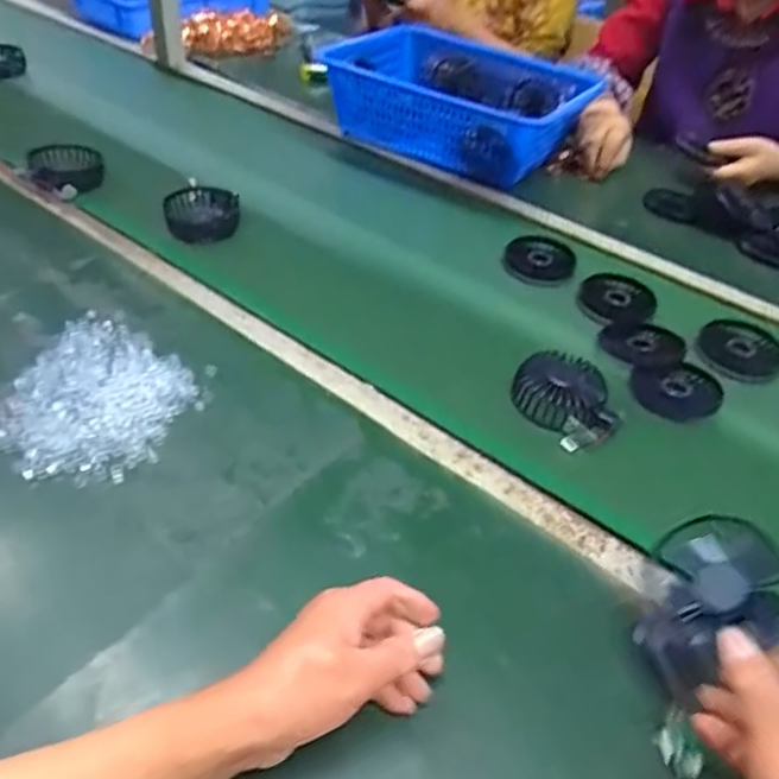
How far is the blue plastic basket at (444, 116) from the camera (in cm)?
105.4
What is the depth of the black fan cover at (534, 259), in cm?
82.7
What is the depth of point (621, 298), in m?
0.768
